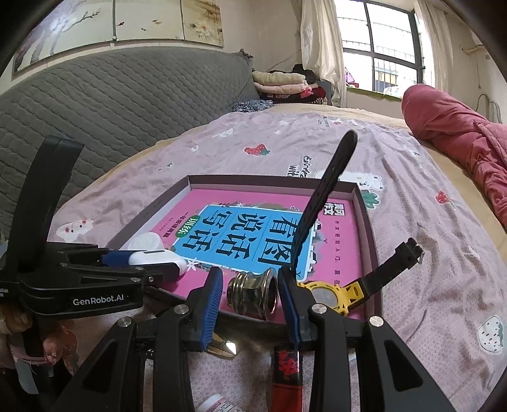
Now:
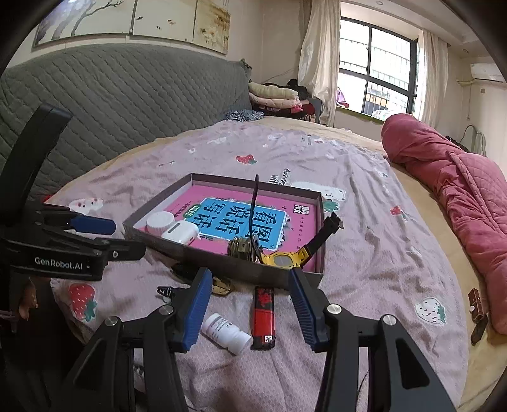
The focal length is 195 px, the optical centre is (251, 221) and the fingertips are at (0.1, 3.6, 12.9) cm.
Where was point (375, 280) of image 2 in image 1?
[436, 303]
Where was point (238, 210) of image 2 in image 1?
[248, 219]
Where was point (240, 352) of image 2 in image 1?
out of view
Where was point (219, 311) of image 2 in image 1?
[221, 388]
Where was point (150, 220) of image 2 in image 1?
[132, 246]
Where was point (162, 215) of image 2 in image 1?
[146, 238]
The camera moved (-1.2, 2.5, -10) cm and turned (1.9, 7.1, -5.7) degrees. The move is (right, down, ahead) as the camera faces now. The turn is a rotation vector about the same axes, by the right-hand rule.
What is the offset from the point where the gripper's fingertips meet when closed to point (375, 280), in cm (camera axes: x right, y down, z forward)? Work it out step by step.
Same point in image 1: (436, 303)
Lens distortion: too large to triangulate
Depth by eye ≈ 24.5 cm
Right of the camera ≈ 19.1 cm
Down from the camera ≈ 9.1 cm
Offset = (right, down, depth) − fingertips = (19.1, 9.1, 24.5) − (0.1, 3.6, 12.9) = (19.0, 5.5, 11.6) cm
If I closed now, would that point be between the fingertips? no
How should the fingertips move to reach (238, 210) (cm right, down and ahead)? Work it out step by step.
Same point in image 1: (248, 219)
Lens distortion: small
With the camera's turn undone = (248, 219) rotated by (-1.9, -7.1, 5.7) degrees = (224, 224)
Disparity in x = 224 − 238 = -14 px
Pixels from centre = 224 − 251 = -27 px
Depth = (focal length × move right − pixels from centre × move ahead) ÷ disparity = (195 × (-1.2) − (-27) × (-10)) ÷ (-14) = (-234 − 270) ÷ (-14) = -504 ÷ (-14) = 36.0 cm
Right of the camera = (x − centre x) × depth ÷ focal length = (238 − 251) × 36.0 ÷ 195 = -2.4 cm
Down from the camera = (y − centre y) × depth ÷ focal length = (210 − 221) × 36.0 ÷ 195 = -2.0 cm
Offset = (right, down, depth) − fingertips = (-2.4, -2.0, 36.0) − (0.1, 3.6, 12.9) = (-2.5, -5.6, 23.1) cm
If I closed now, would that point be between the fingertips? no
